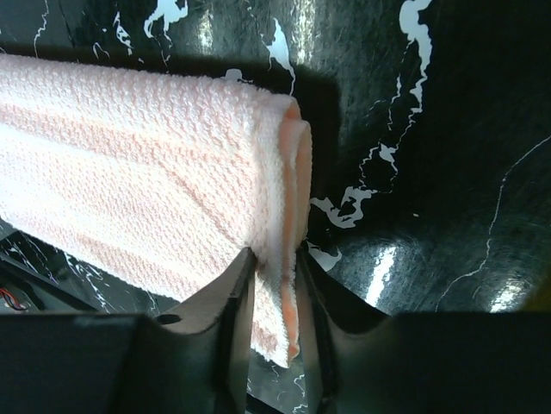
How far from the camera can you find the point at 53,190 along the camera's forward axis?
184 millimetres

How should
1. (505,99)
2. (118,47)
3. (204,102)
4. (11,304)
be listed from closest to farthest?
(505,99) → (204,102) → (118,47) → (11,304)

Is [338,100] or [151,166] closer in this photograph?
[338,100]

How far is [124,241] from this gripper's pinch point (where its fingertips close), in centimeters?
8.8

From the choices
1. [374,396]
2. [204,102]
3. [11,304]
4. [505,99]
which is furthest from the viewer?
[11,304]

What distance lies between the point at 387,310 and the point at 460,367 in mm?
123

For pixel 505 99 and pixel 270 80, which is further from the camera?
pixel 270 80

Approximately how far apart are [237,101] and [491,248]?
0.304ft

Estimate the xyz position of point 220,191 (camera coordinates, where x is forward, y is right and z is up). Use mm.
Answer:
(128, -22, 7)

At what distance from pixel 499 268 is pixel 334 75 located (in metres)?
0.08

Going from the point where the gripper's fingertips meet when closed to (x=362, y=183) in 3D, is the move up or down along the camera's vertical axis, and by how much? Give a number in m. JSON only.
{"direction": "up", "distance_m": 0.029}

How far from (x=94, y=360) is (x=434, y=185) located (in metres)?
0.10

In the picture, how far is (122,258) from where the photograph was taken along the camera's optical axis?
19.0cm

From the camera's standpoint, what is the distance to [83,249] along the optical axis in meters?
0.20

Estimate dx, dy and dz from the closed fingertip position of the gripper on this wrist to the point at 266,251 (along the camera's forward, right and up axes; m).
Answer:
(-0.019, -0.003, 0.004)

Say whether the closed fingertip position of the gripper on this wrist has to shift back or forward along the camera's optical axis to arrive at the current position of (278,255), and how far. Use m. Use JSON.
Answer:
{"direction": "back", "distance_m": 0.023}

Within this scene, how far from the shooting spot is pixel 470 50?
7.9cm

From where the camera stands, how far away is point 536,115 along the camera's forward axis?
0.08 meters

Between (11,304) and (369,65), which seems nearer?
(369,65)

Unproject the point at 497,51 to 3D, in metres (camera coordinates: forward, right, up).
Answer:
(0.077, 0.051, 0.037)

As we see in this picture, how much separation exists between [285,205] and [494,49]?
2.72 inches

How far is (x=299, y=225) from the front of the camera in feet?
0.41

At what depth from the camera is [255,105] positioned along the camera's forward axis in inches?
3.93

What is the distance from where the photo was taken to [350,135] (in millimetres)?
106

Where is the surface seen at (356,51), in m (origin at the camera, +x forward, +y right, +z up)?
(0.091, 0.021, 0.043)

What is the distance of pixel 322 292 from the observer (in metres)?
0.09

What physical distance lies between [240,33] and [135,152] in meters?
0.06
